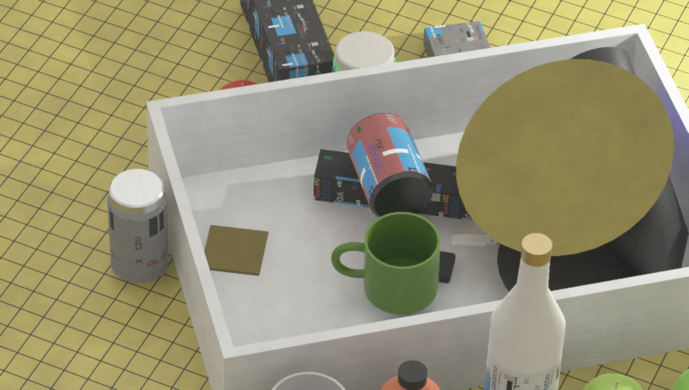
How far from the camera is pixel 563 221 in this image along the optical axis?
9.445 ft

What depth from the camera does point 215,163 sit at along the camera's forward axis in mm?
3043

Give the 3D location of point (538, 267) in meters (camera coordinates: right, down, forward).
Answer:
(0.191, 0.072, 2.571)

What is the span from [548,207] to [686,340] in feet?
0.694

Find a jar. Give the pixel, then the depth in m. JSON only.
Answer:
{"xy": [137, 226], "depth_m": 2.855}

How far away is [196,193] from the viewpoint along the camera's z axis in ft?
9.928

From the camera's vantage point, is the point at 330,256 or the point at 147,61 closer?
the point at 330,256

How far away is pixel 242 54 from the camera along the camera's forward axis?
3204 millimetres

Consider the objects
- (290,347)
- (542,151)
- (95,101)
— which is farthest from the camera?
(95,101)

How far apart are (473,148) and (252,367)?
410 mm

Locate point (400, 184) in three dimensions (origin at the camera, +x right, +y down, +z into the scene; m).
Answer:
(0.062, -0.012, 2.898)

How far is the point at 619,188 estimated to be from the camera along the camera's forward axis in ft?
9.444

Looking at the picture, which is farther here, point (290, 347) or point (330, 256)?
point (330, 256)

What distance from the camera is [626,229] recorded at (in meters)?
2.841

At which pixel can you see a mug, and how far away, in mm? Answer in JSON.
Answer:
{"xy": [396, 262], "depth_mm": 2932}

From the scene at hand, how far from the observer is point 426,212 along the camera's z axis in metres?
3.008

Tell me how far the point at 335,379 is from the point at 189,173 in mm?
397

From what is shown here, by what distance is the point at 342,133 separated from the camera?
10.045 feet

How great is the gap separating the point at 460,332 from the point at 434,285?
13.2 centimetres
